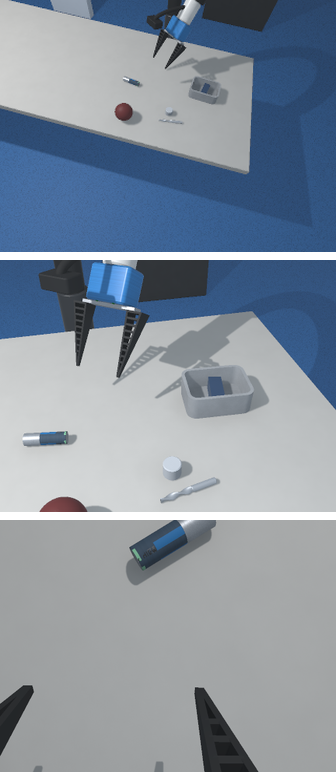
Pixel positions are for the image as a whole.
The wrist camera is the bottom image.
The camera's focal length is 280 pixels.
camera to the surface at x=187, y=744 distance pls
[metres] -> 0.218m
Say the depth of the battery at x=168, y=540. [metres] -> 0.216m
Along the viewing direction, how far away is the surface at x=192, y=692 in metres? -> 0.222m
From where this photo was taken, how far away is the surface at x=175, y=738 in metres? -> 0.219m
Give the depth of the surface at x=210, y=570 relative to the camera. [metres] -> 0.232m
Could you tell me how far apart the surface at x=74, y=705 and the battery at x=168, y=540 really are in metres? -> 0.151m
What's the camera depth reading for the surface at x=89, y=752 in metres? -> 0.221m
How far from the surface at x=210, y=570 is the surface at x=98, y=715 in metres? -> 0.151m
